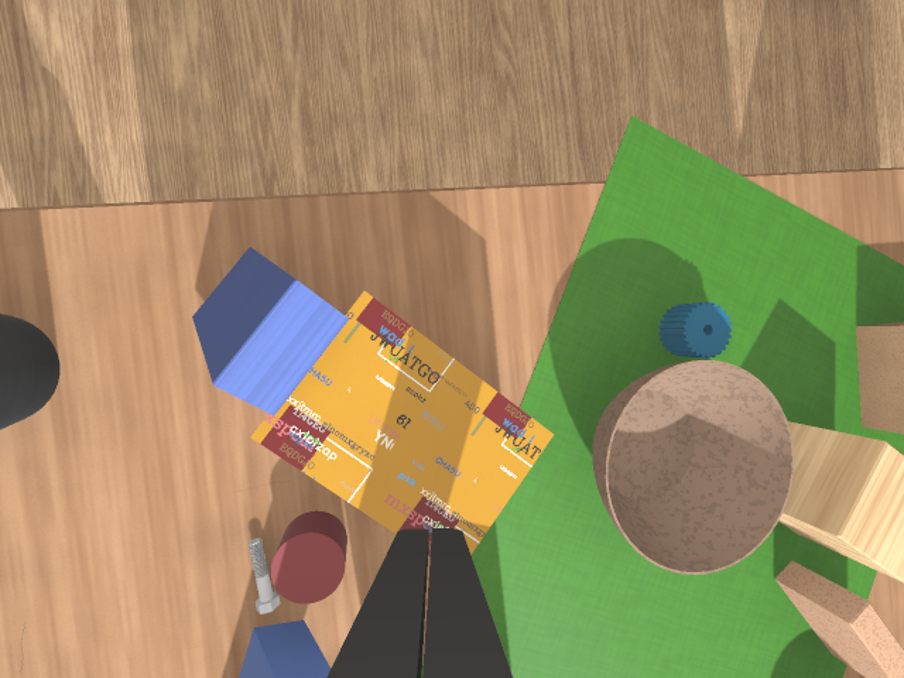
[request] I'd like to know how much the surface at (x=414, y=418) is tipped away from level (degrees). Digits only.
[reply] 0
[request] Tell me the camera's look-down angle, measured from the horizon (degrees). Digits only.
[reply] 79
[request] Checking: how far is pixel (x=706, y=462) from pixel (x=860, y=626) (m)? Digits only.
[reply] 0.106
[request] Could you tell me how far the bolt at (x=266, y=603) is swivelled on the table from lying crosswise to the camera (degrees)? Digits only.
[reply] 79
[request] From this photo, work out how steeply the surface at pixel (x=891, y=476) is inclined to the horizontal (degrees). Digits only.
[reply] 0
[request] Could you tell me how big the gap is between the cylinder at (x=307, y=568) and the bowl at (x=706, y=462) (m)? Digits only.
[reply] 0.119
